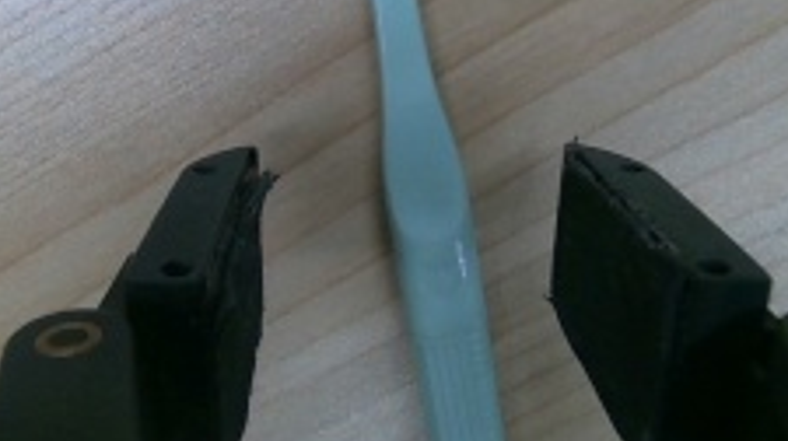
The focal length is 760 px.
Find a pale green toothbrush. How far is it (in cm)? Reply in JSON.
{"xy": [429, 218], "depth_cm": 11.6}
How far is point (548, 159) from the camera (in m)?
0.119
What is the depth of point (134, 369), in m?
0.067
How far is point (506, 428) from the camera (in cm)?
13.2
